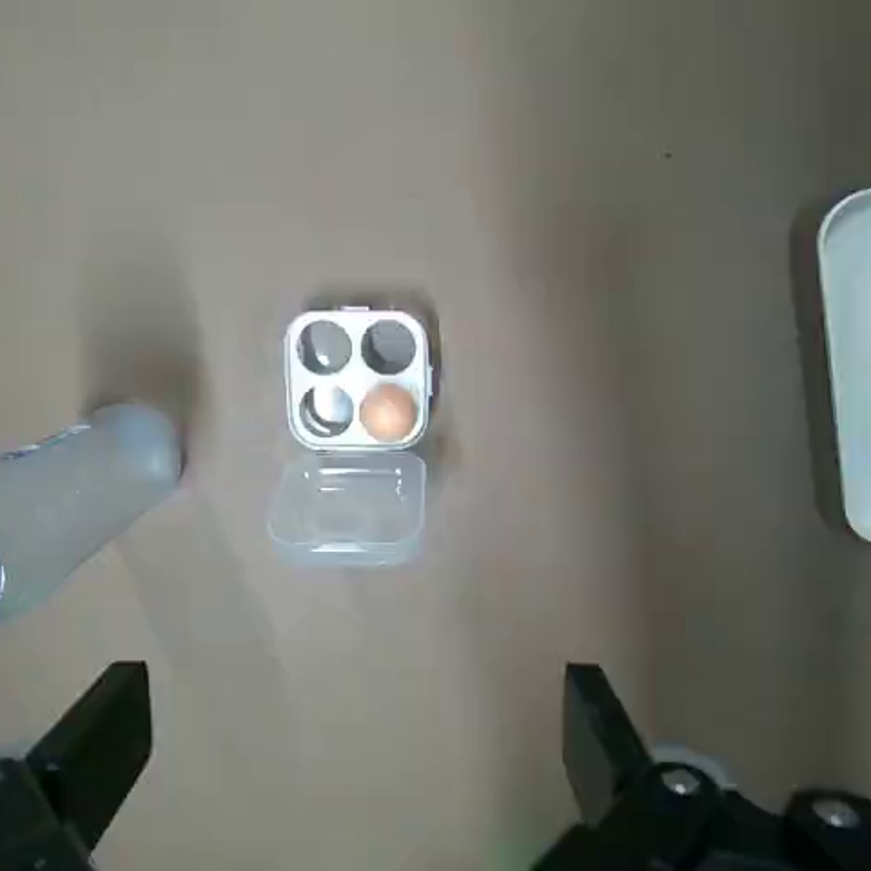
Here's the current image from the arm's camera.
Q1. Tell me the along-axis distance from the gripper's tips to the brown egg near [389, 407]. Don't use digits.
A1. Thirty-six centimetres.

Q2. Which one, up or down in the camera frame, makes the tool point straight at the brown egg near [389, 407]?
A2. Up.

